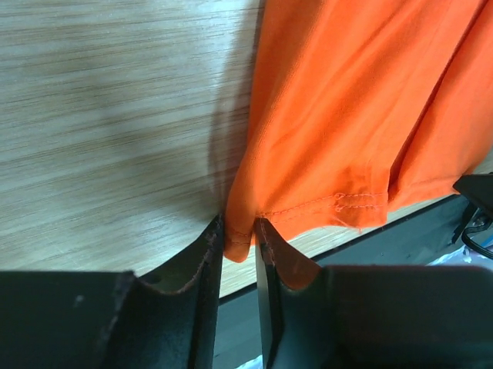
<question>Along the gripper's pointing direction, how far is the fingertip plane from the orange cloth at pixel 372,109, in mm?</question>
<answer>Roughly 42 mm.</answer>
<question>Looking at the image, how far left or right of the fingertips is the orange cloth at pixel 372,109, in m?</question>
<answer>0.066 m to the right, approximately.</answer>
